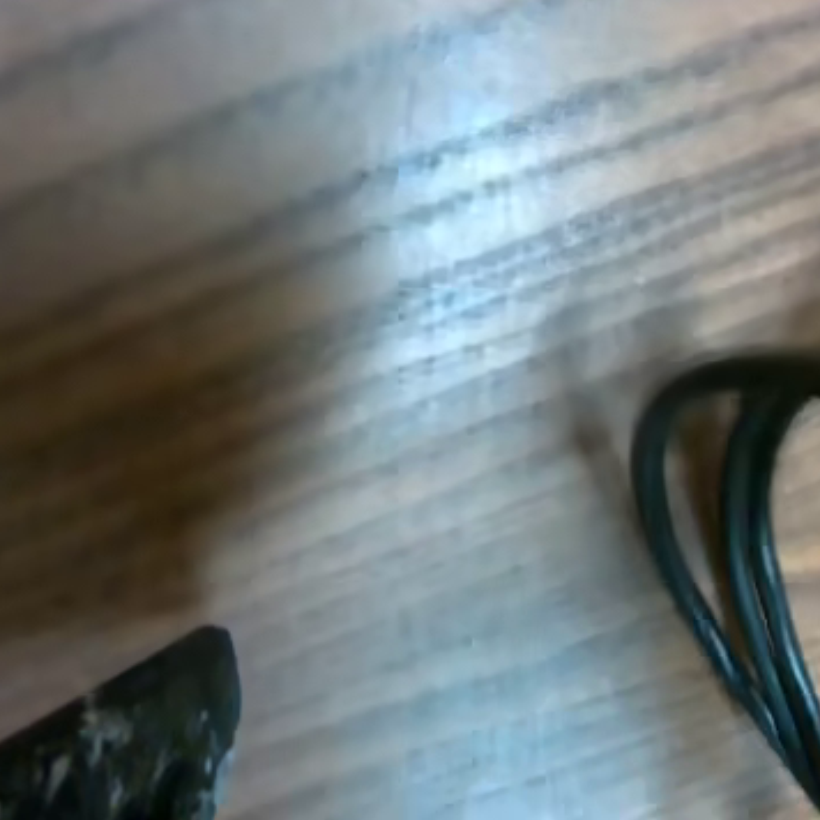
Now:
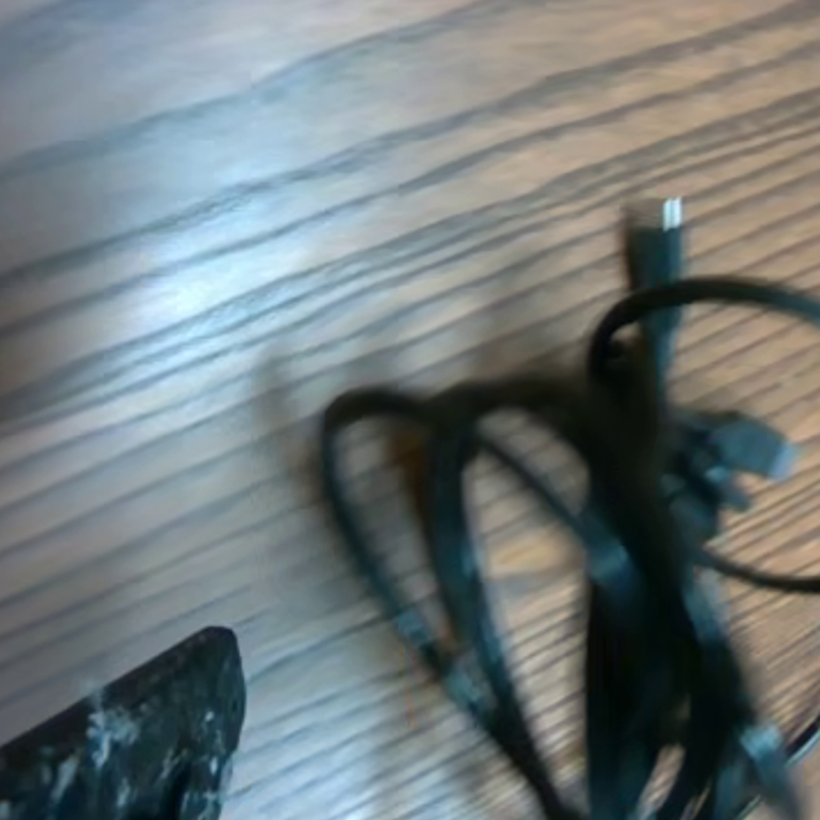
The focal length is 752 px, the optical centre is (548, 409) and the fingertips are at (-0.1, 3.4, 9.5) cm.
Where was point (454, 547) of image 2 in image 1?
[755, 542]
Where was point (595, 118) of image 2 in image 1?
out of view
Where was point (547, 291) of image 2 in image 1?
out of view
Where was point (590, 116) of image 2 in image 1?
out of view
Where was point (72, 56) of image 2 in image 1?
out of view
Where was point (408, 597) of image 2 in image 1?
[698, 591]
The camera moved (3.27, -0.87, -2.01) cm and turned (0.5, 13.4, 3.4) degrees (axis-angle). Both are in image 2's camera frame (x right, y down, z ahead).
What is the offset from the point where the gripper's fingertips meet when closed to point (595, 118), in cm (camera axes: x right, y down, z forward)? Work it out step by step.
Match in image 1: out of view, so can't triangulate
Depth by eye ≈ 17.2 cm
Right of the camera = (x − centre x) × depth / focal length = (595 − 548) × 17.2 / 752 = 1.1 cm
Down from the camera = (y − centre y) × depth / focal length = (118 − 409) × 17.2 / 752 = -6.7 cm
From the fingertips = (right, down, depth) − fingertips = (1.1, -6.7, 17.2) − (-0.1, 3.4, 9.5) = (1.2, -10.1, 7.7) cm
Between the fingers? no
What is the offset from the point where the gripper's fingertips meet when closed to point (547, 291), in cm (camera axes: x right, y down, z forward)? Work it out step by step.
Match in image 1: out of view, so can't triangulate
Depth by eye ≈ 17.1 cm
Right of the camera = (x − centre x) × depth / focal length = (547 − 548) × 17.1 / 752 = 0.0 cm
Down from the camera = (y − centre y) × depth / focal length = (291 − 409) × 17.1 / 752 = -2.7 cm
From the fingertips = (right, down, depth) − fingertips = (0.0, -2.7, 17.1) − (-0.1, 3.4, 9.5) = (0.1, -6.1, 7.6) cm
Between the fingers? no
